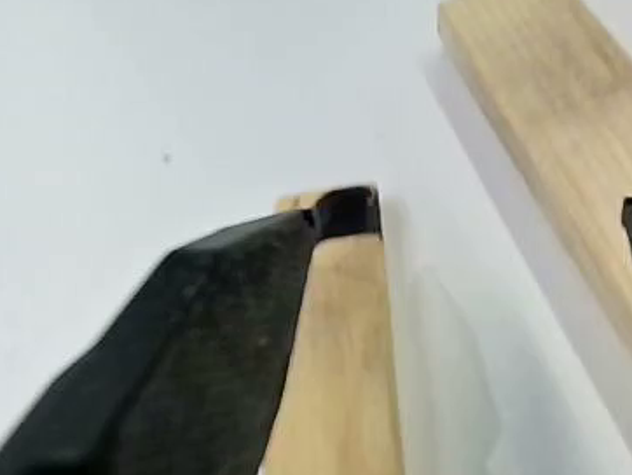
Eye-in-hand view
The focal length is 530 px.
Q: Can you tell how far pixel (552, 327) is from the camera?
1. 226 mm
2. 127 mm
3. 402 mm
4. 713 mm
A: 2. 127 mm
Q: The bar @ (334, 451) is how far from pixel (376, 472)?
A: 10 mm
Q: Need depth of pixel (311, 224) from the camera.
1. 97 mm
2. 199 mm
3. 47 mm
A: 1. 97 mm
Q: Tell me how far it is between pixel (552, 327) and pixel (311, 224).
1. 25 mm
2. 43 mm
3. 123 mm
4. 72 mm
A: 4. 72 mm
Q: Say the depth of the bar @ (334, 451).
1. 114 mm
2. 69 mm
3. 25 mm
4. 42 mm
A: 1. 114 mm
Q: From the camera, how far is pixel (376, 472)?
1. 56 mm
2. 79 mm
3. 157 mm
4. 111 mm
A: 4. 111 mm
